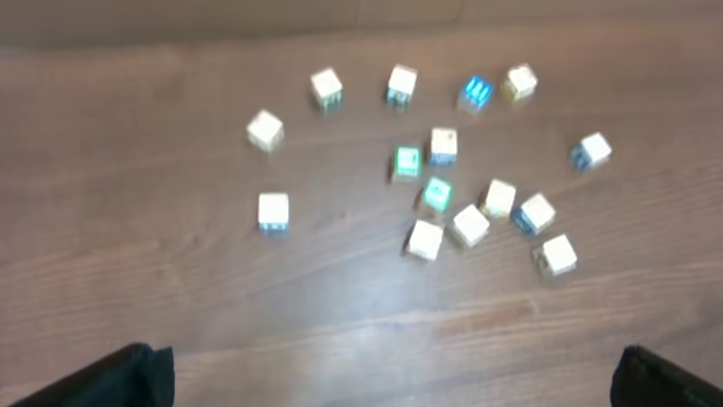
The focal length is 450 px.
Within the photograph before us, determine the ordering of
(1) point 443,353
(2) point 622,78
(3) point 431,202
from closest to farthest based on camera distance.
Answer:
(1) point 443,353 → (3) point 431,202 → (2) point 622,78

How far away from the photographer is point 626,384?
85 mm

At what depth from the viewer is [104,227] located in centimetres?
48.0

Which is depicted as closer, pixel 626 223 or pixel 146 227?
pixel 146 227

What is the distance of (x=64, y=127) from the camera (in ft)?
1.686

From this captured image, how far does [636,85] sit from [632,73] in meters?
0.020

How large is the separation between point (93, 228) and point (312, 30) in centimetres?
35.0

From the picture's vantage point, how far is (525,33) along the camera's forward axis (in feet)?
2.043

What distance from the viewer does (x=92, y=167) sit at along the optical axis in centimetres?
50.1

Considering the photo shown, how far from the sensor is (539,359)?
470 mm

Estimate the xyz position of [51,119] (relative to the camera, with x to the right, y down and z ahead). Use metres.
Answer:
(-0.353, -0.096, 0.516)

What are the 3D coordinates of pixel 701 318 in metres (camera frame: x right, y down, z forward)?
(0.401, 0.136, 0.502)

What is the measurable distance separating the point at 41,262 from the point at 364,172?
35.2cm

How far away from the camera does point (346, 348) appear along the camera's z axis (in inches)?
17.96

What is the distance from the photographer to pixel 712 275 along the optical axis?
20.56 inches

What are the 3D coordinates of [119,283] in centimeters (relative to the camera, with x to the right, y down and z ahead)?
(-24.9, 8.3, 46.2)

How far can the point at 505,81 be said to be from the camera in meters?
0.571

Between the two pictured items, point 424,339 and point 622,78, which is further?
point 622,78

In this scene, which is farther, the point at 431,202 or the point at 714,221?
the point at 714,221

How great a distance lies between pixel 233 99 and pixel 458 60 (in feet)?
0.976

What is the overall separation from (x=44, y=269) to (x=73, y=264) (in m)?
0.027

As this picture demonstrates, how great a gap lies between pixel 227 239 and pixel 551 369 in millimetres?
378

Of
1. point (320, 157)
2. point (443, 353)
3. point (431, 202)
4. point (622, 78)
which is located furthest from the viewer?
point (622, 78)
